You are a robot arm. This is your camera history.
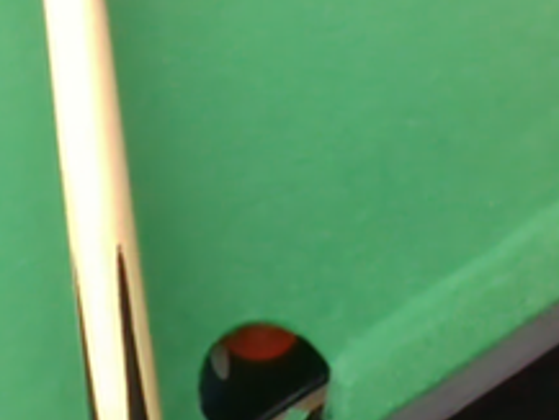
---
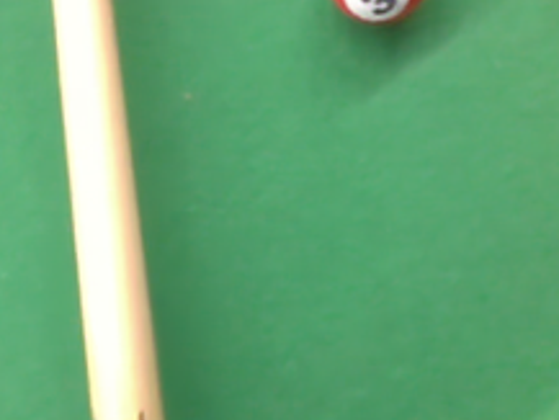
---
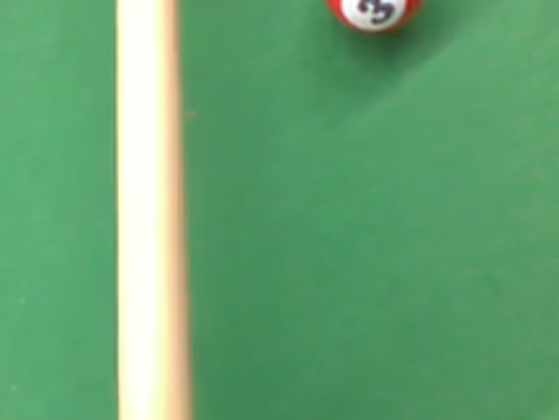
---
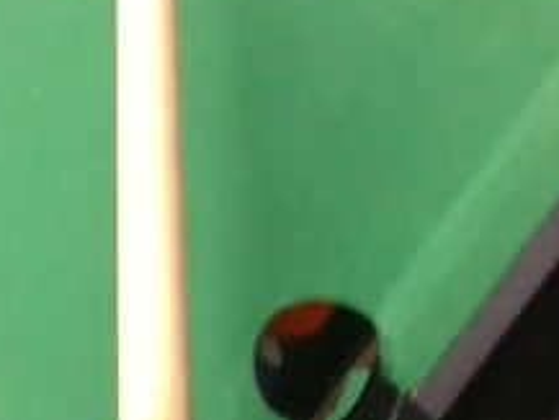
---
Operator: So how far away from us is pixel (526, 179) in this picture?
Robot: 11.9 in.
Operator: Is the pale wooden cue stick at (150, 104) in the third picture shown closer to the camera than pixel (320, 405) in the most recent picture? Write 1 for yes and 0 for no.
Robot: 1
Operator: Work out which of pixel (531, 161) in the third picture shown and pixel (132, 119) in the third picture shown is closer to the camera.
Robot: Pixel (132, 119) in the third picture shown.
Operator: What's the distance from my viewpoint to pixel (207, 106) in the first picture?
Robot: 11.9 in.
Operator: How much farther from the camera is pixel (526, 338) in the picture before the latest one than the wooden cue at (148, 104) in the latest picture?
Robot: 4.6 in.
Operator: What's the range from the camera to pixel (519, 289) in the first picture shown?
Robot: 11.8 in.
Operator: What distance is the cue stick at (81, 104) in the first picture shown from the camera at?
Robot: 10.7 in.
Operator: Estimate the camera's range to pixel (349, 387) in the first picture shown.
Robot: 11.7 in.
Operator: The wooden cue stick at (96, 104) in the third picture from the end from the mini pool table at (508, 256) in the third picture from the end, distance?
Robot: 4.4 in.
